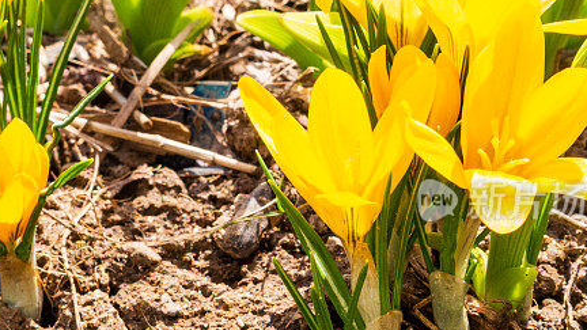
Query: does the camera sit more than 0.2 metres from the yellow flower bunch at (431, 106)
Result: Yes
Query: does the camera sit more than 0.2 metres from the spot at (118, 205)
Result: Yes
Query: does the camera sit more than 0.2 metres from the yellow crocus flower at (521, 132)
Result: Yes
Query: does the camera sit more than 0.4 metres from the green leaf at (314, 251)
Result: No
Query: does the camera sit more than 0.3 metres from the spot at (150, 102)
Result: Yes
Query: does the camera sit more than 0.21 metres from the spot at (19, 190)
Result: Yes
